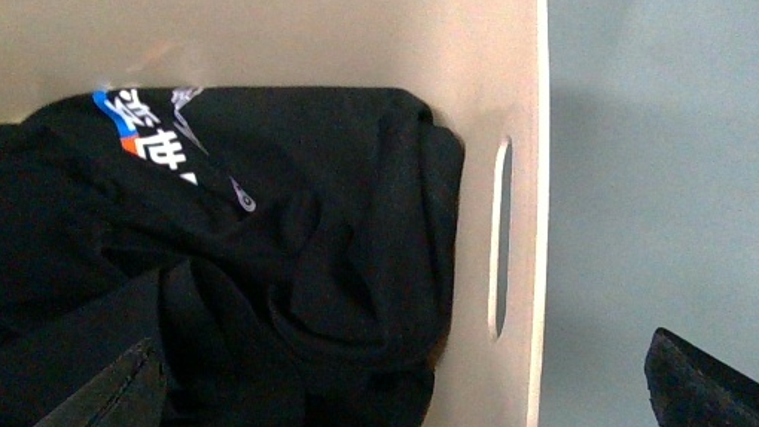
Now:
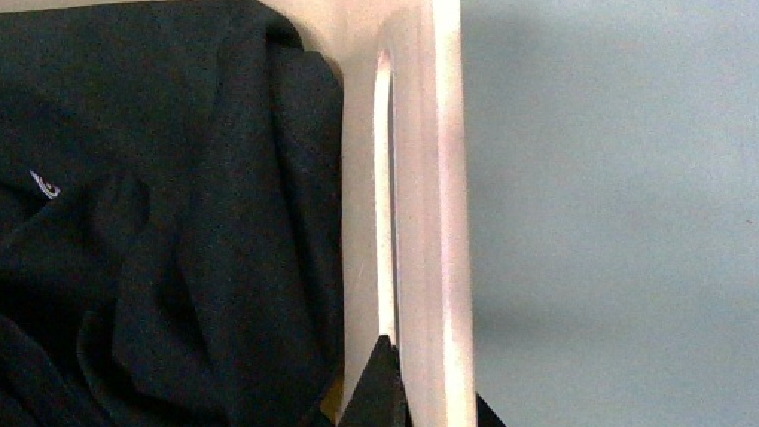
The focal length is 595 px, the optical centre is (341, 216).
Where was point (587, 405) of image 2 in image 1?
[634, 395]
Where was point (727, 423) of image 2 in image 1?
out of view
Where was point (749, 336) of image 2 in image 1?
out of view
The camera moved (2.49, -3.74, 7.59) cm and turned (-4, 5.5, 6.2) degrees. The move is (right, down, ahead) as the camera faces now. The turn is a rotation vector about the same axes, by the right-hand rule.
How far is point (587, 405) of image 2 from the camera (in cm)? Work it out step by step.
In image 1: (634, 395)
Lens distortion: small
With the camera's turn undone = (634, 395) rotated by (4, -5.5, -6.2) degrees = (576, 317)
Parallax in y = 317 - 405 = -88 px
Pixels from centre = 317 - 216 = 101 px
Depth = (focal length × move down - pixels from centre × move ahead) / parallax = (595 × (-3.74) - 101 × 7.59) / (-88) = (-2225.3 - 766.59) / (-88) = -2991.89 / (-88) = 34.0 cm
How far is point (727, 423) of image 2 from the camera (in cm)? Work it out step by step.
In image 1: out of view, so can't triangulate
Depth by eye ≈ 33.9 cm
